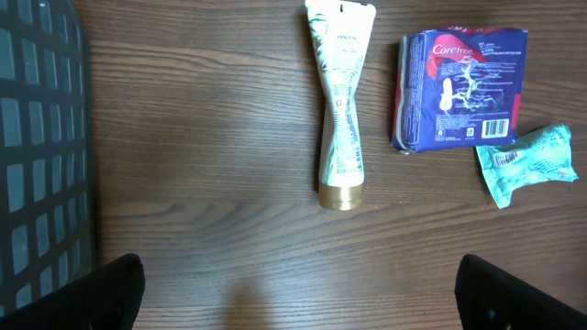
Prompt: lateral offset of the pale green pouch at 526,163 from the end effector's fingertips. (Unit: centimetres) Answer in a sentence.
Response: The left/right gap between the gripper fingers and the pale green pouch at 526,163 measures 28.1 cm to the right.

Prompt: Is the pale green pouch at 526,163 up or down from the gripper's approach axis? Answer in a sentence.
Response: For pointing at the pale green pouch at 526,163, the required vertical shift in the tool frame is down.

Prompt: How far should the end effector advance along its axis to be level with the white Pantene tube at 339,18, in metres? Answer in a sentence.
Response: Counting only the direction the gripper points, the white Pantene tube at 339,18 is ahead of the jaw tips by 0.249 m.

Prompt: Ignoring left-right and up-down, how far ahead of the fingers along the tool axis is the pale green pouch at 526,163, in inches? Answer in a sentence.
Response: Moving straight along its axis, the tool tip reaches the level of the pale green pouch at 526,163 after 9.9 in.

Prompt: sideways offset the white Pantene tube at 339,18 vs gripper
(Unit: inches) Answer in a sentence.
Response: Lining my fingers up with the white Pantene tube at 339,18 takes a sideways move of 1.7 in to the right.

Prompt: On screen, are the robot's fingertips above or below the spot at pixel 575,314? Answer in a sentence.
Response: The robot's fingertips appear above the spot at pixel 575,314 in the frame.

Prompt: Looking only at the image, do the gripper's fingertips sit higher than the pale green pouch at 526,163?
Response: No.

